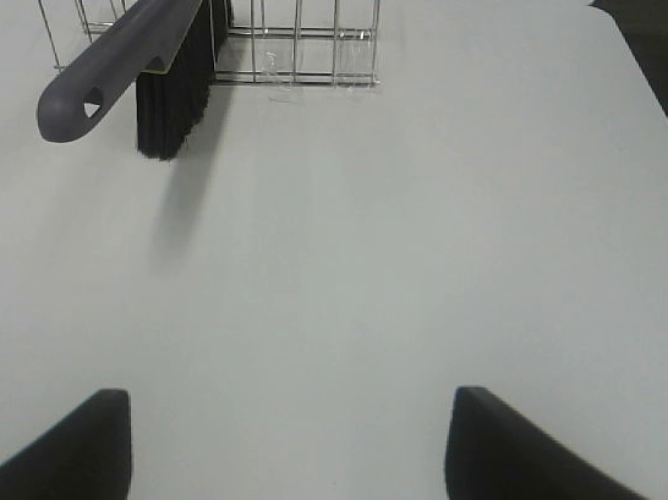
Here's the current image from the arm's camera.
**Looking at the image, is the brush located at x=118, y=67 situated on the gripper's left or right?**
Left, judging by the image.

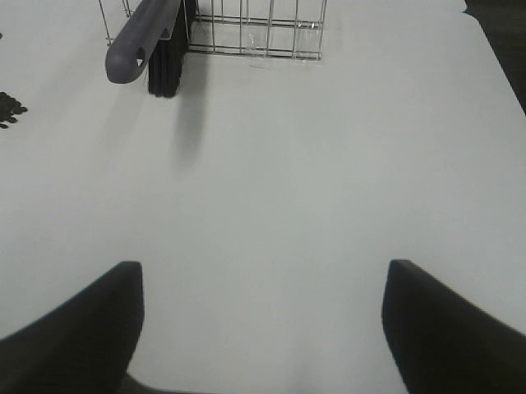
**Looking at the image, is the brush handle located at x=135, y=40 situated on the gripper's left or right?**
Left, judging by the image.

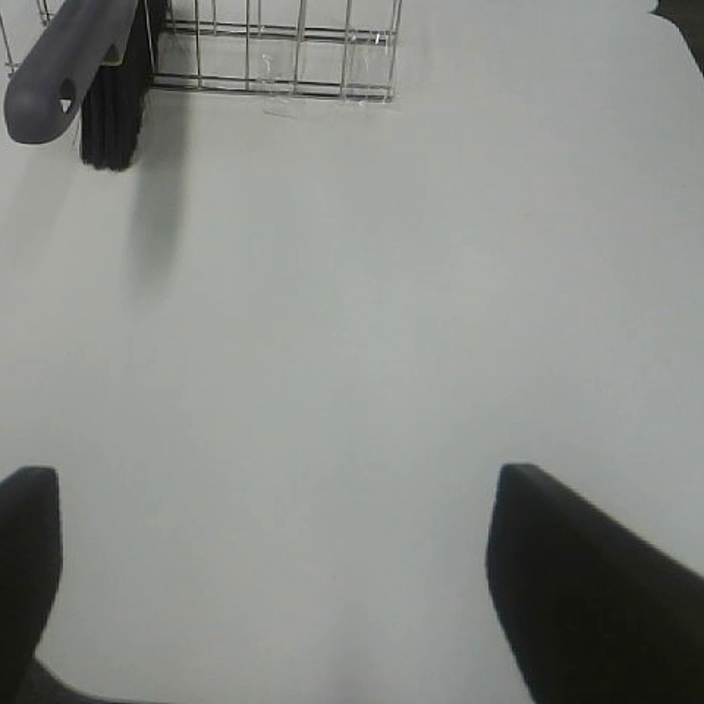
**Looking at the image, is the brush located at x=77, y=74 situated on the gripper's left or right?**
Left, judging by the image.

